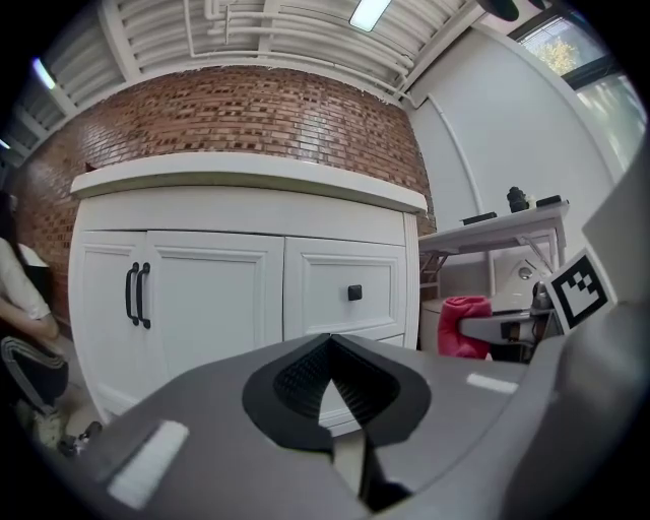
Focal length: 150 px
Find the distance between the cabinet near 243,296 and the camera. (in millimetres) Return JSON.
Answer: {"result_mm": 249}
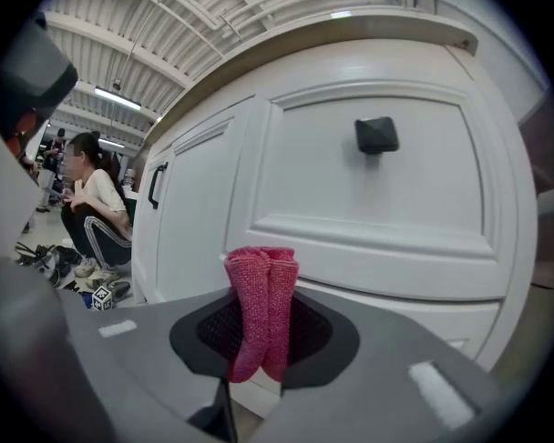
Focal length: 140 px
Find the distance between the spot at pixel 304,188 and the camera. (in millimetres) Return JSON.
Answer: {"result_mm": 119}
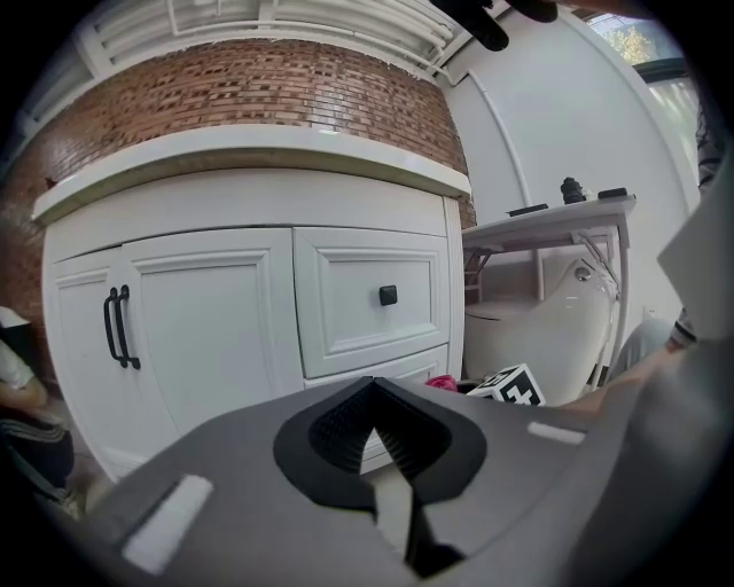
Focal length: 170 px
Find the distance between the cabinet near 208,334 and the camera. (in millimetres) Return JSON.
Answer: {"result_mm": 183}
